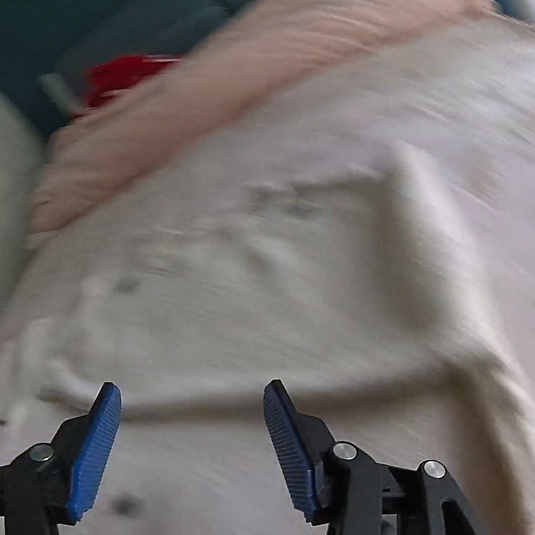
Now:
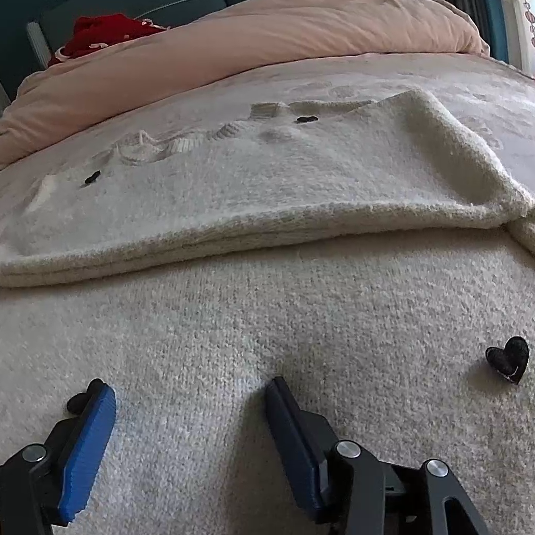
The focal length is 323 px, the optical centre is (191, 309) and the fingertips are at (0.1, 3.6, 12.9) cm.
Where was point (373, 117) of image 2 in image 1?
[352, 210]
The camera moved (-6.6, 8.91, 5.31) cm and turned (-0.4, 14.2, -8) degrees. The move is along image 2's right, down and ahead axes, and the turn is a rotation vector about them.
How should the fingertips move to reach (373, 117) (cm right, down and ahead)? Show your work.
In image 1: (352, 210)
Lens distortion: too large to triangulate
Depth ≈ 19.3 cm
Right of the camera ≈ 14.6 cm
Down from the camera ≈ -15.4 cm
From the fingertips = (right, down, depth) - fingertips = (14.6, -15.4, 19.3) - (0.1, 3.6, 12.9) = (14.5, -19.0, 6.4) cm
If I closed now, would that point be between the fingertips? no
